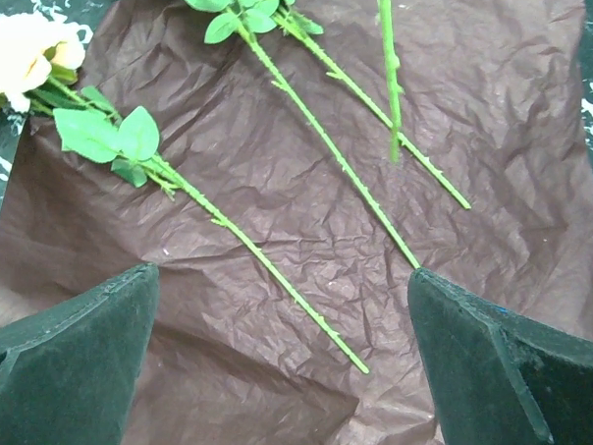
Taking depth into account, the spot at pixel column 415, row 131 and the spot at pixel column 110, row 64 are 294 millimetres apart.
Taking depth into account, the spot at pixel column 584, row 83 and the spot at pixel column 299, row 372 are 432 millimetres apart.
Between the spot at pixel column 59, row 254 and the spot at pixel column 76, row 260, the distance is 12 millimetres.
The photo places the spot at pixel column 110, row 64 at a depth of 381 millimetres.
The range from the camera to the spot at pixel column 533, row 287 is 406 millimetres.
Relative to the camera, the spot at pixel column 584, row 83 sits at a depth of 464 millimetres.
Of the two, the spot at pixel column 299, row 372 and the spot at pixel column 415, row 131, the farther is the spot at pixel column 415, row 131.
